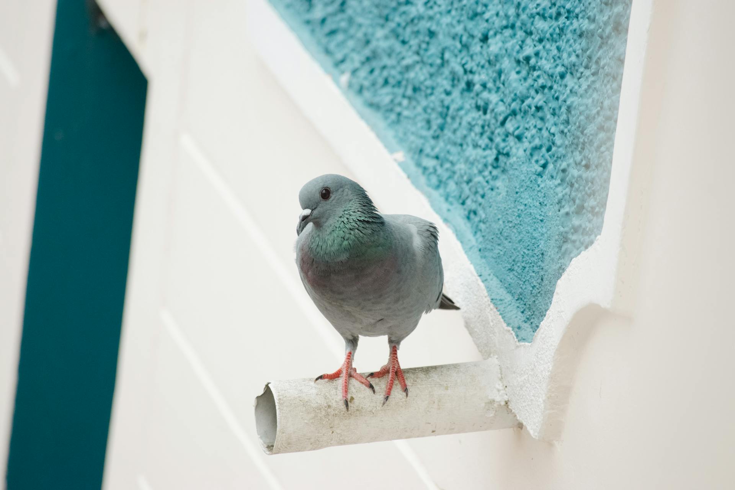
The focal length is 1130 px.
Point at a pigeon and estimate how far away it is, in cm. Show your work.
Location: (366, 271)
Opposite edges: (330, 174), (408, 392)
Size in pixels = √((408 − 330)² + (392 − 174)²) = 232 px
Real size ≈ 22.6 cm
Distance from the camera = focal length × real size / size in pixels = 1130 × 22.6 / 232 = 110.1 cm
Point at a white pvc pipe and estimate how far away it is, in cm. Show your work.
Location: (376, 422)
Opposite edges: (255, 422), (506, 397)
Size in pixels = √((506 − 255)² + (422 − 397)²) = 252 px
Real size ≈ 25.8 cm
Distance from the camera = focal length × real size / size in pixels = 1130 × 25.8 / 252 = 115.7 cm
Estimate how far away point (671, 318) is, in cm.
93.4
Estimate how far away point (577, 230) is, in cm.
106.4
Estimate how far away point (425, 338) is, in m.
1.366
